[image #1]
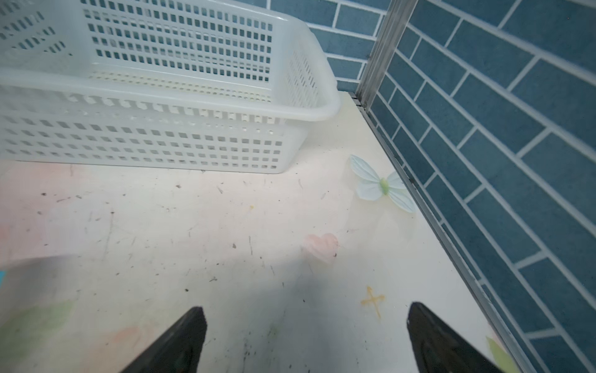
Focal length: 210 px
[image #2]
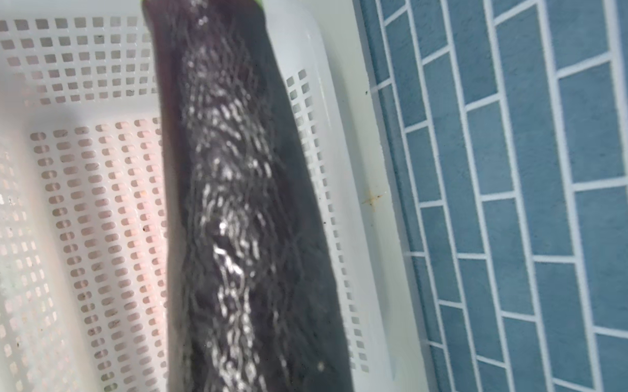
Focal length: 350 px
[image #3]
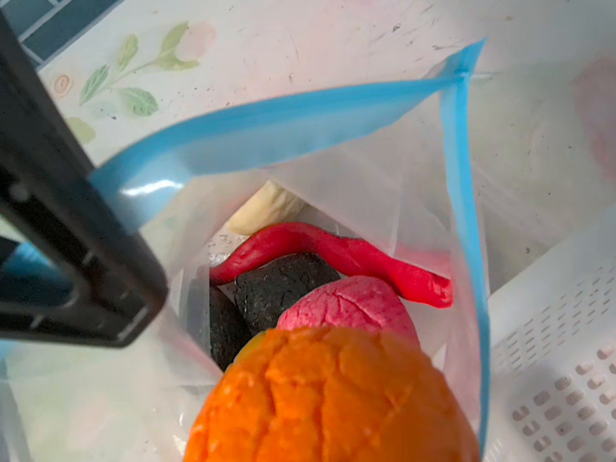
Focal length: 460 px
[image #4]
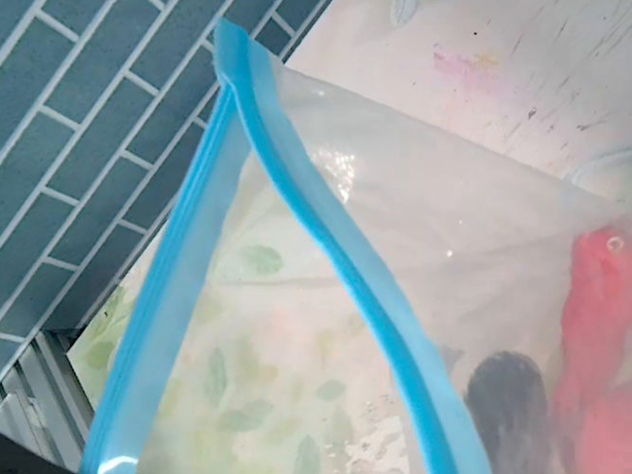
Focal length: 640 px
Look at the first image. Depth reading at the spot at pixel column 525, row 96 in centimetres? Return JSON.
{"estimate_cm": 24.8}
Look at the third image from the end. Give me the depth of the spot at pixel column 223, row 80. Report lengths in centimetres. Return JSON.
{"estimate_cm": 7.6}
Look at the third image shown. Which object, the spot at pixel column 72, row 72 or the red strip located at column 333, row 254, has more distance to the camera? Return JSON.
{"estimate": "spot at pixel column 72, row 72"}
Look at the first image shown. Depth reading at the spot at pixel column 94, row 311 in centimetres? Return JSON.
{"estimate_cm": 15.0}
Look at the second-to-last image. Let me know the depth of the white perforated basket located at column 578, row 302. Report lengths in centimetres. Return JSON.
{"estimate_cm": 25.0}
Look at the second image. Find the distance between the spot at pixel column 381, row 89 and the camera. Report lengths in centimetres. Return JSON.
{"estimate_cm": 50.7}
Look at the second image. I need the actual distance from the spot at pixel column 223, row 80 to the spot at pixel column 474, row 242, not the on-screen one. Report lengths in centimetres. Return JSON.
{"estimate_cm": 42.4}
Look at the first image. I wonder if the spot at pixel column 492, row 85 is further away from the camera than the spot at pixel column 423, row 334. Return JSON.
{"estimate": true}
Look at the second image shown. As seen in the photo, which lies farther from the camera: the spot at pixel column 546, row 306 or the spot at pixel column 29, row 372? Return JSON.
{"estimate": "spot at pixel column 546, row 306"}
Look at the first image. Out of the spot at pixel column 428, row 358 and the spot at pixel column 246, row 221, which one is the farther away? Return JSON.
{"estimate": "spot at pixel column 246, row 221"}
